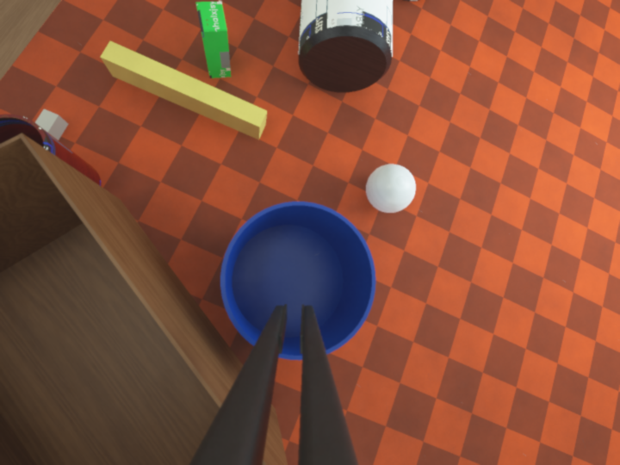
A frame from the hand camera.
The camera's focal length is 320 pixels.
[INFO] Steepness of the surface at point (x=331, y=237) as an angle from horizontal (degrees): 89
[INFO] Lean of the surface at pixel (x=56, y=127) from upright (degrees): 1
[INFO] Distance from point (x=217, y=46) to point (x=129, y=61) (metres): 0.067
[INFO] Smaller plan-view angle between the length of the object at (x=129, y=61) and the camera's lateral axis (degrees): 21
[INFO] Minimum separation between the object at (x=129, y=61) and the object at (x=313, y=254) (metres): 0.074
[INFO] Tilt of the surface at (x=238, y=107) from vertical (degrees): 90
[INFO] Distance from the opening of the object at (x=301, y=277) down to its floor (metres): 0.061
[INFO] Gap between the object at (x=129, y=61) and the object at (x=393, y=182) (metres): 0.096
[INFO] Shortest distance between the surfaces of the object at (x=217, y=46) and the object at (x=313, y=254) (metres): 0.133
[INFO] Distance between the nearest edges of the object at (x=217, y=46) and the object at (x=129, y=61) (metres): 0.018
